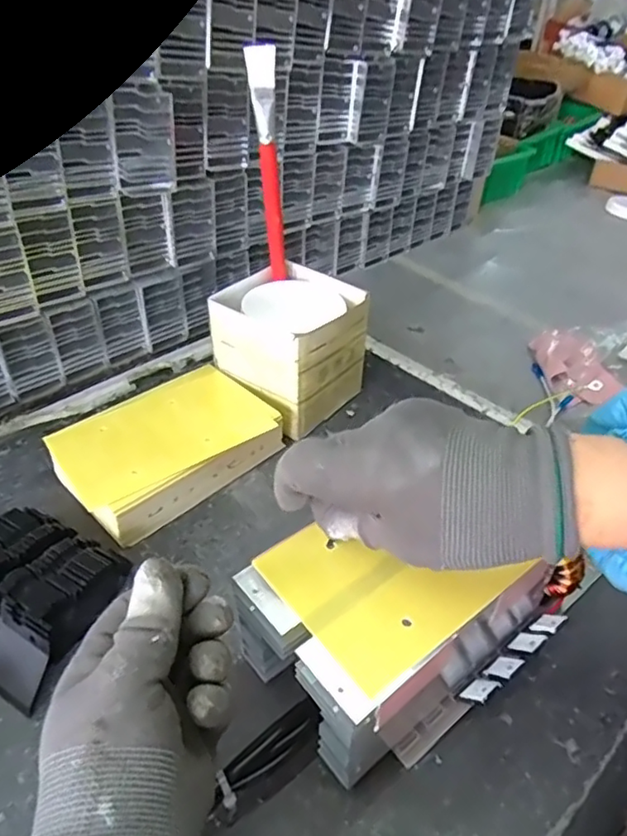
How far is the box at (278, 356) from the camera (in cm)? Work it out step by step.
Edges: (292, 262), (292, 440)
Real size across the view ≈ 17.0 cm
Size in the image = 440 − 262 = 178 px
Focal length ≈ 590 px
Depth = focal length × real size ÷ size in the image = 590 × 17.0 ÷ 178 = 56.3 cm
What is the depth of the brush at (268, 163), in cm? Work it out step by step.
Edges: (261, 44), (273, 280)
Real size across the view ≈ 20.4 cm
Size in the image = √((273 − 261)² + (280 − 44)²) = 236 px
Depth = focal length × real size ÷ size in the image = 590 × 20.4 ÷ 236 = 51.0 cm
